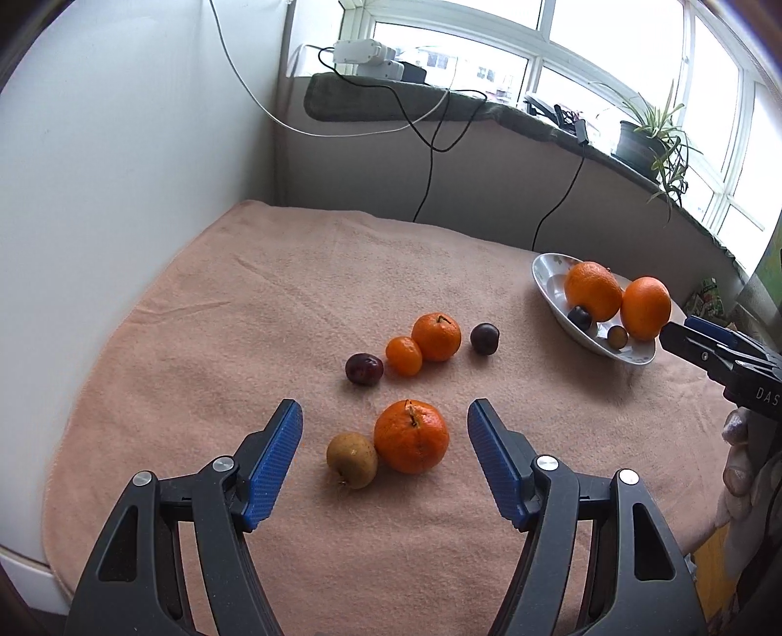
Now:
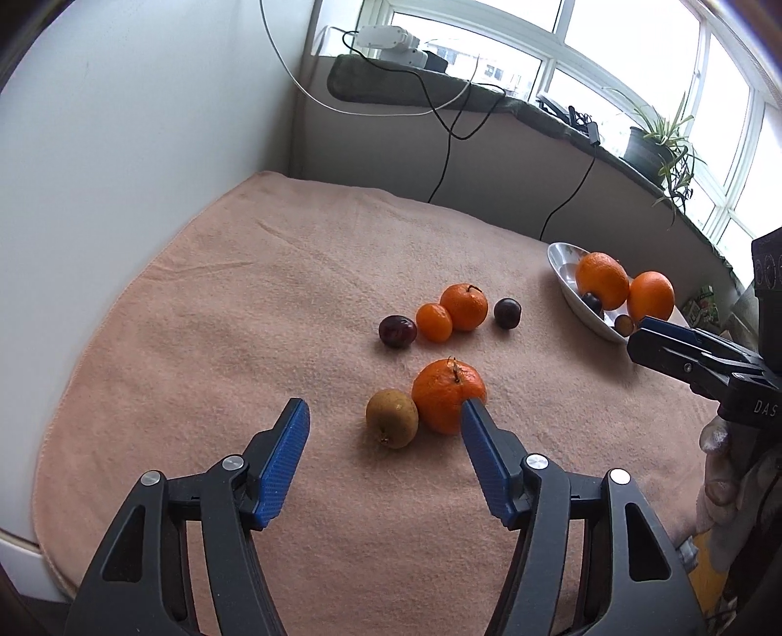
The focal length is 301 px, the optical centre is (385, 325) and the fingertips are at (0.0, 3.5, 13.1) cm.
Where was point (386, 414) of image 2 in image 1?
[342, 459]
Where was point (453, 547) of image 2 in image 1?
[412, 582]
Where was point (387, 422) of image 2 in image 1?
[344, 467]
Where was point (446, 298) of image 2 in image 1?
[417, 330]
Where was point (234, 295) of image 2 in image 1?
[211, 337]
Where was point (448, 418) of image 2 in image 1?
[406, 460]
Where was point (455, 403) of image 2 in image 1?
[412, 447]
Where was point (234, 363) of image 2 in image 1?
[210, 406]
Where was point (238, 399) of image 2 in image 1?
[213, 441]
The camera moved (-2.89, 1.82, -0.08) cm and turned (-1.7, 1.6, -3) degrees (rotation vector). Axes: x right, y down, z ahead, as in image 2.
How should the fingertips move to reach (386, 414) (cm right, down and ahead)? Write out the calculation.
Match in image 1: (342, 459)
Lens distortion: small
With the camera's turn undone = (342, 459) rotated by (1.7, -1.6, 3) degrees = (327, 446)
Shift in x = 327 - 386 = -59 px
Pixels from centre = 327 - 385 = -58 px
Depth = (focal length × move right - pixels from centre × move ahead) / shift = (301 × (-2.89) - (-58) × (-0.08)) / (-59) = (-869.89 - 4.64) / (-59) = -874.53 / (-59) = 14.8 cm
Right of the camera = (x - centre x) × depth / focal length = (386 - 385) × 14.8 / 301 = 0.0 cm
Down from the camera = (y - centre y) × depth / focal length = (414 - 325) × 14.8 / 301 = 4.4 cm
Offset = (right, down, depth) - fingertips = (0.0, 4.4, 14.8) - (0.0, 3.5, 13.1) = (0.0, 0.9, 1.7) cm
Between the fingers? maybe
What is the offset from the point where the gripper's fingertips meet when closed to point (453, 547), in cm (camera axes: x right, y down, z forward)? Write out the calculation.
Match in image 1: (412, 582)
Lens distortion: too large to triangulate
Depth ≈ 11.3 cm
Right of the camera ≈ 3.3 cm
Down from the camera ≈ 10.6 cm
Offset = (right, down, depth) - fingertips = (3.3, 10.6, 11.3) - (0.0, 3.5, 13.1) = (3.3, 7.1, -1.8) cm
Between the fingers? no
